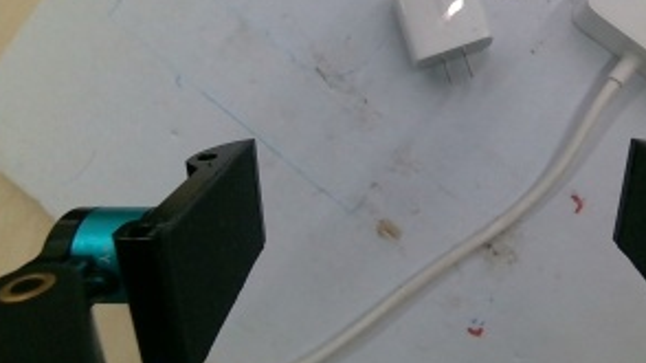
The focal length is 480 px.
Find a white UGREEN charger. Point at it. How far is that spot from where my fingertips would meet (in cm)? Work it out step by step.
Where the fingertips would meet: at (441, 190), depth: about 11.2 cm
White UGREEN charger: at (438, 5), depth: about 26.2 cm
Ahead = object depth - fingertip depth = 26.2 - 11.2 = 15.0 cm
Right of the fingertips: about 1.3 cm
Down from the fingertips: about -9.3 cm
Straight-line distance = sqrt(ahead^2 + right^2 + down^2) = sqrt(15.0^2 + 1.3^2 + (-9.3)^2) = 17.7 cm
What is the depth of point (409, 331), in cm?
28.4
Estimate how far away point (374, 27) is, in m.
0.293
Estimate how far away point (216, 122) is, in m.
0.301
